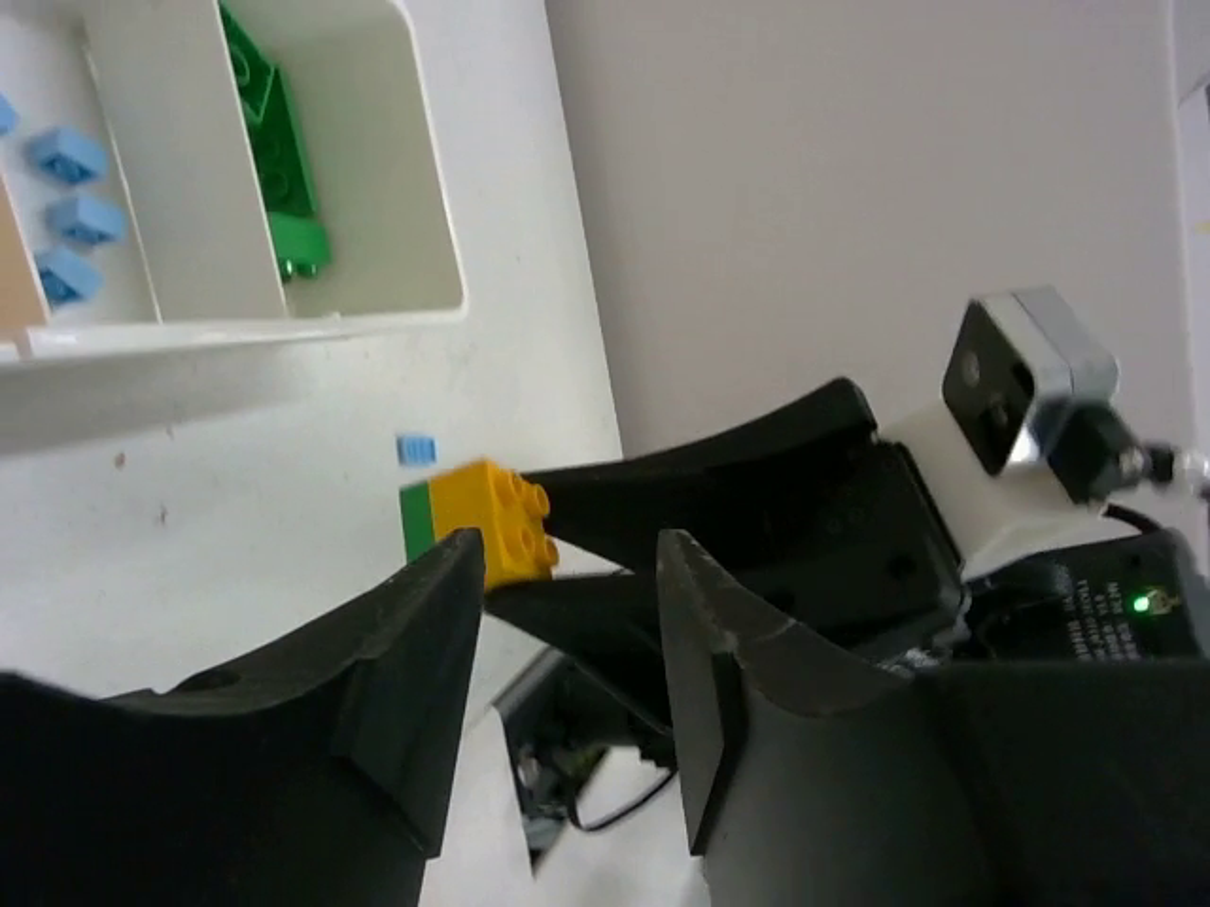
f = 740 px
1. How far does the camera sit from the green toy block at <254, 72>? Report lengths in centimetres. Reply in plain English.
Seen from the camera, the green toy block at <254, 72> lies at a depth of 29.6 cm.
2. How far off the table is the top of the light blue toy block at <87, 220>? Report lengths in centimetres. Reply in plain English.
Measured up from the table, the highest point of the light blue toy block at <87, 220> is at 2.2 cm.
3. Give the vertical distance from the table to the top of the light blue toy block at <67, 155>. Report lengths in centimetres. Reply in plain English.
The top of the light blue toy block at <67, 155> is 2.3 cm above the table.
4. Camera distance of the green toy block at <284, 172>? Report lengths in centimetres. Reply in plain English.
The green toy block at <284, 172> is at a depth of 33.1 cm.
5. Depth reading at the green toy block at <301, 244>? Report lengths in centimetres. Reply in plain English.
The camera is separated from the green toy block at <301, 244> by 32.2 cm.
